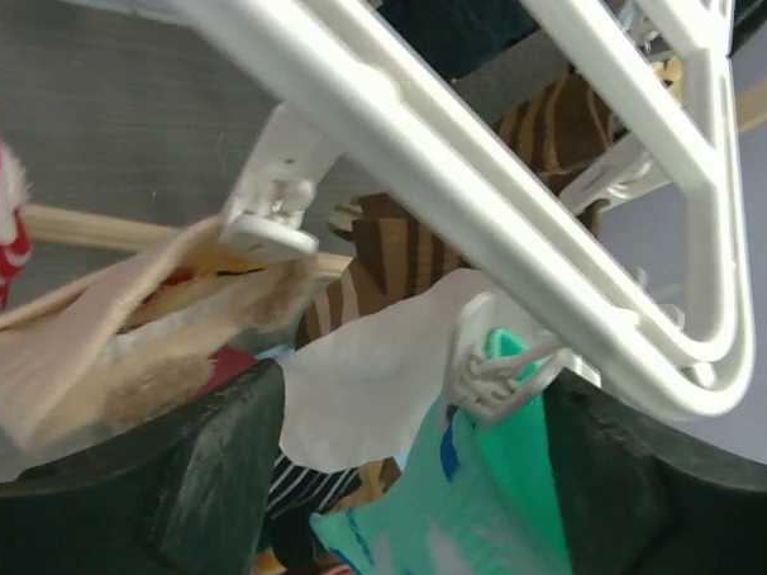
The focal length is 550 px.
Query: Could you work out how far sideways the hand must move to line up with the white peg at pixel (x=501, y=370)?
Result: 23 millimeters to the right.
